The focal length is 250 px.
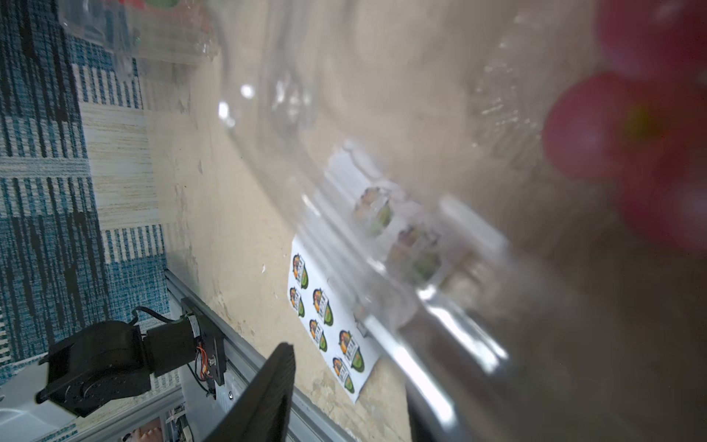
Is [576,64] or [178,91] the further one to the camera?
[178,91]

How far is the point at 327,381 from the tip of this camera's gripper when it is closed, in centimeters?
8.4

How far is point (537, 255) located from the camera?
7.3 cm

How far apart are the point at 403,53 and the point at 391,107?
0.72 inches

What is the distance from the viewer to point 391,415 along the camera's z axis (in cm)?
12.4

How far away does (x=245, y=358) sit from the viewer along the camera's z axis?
0.279m

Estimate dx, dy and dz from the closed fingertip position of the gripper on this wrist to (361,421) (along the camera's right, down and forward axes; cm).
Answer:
(0.6, 5.8, 4.8)

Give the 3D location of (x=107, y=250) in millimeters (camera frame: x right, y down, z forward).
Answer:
(-546, 66, 559)

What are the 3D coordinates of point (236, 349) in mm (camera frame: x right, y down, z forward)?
(-135, 145, 296)

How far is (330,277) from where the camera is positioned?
14.4 cm

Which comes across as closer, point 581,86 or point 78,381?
point 581,86

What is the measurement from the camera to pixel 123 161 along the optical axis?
568mm

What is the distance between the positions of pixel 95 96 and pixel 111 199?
205mm

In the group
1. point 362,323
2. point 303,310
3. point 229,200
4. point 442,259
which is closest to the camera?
point 442,259

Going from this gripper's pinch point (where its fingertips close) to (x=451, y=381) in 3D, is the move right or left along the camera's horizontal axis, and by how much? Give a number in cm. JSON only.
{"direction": "right", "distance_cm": 3.9}

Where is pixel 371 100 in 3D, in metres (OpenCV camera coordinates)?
(0.010, -0.048, 0.109)

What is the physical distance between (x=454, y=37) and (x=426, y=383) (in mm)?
102

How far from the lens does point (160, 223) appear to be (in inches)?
22.74

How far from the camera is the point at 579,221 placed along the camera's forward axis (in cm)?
6.6

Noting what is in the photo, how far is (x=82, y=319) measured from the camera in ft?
1.753

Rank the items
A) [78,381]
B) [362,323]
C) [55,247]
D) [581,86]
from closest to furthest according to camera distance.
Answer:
[581,86], [362,323], [78,381], [55,247]

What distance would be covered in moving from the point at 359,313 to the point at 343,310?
0.53 inches

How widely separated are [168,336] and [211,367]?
7.5cm

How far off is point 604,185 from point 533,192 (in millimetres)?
15

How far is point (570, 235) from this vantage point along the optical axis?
67 millimetres

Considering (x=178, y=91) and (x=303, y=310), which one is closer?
(x=303, y=310)

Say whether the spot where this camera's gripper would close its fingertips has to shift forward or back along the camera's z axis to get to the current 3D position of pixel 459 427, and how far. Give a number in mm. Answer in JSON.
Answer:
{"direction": "back", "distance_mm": 36}
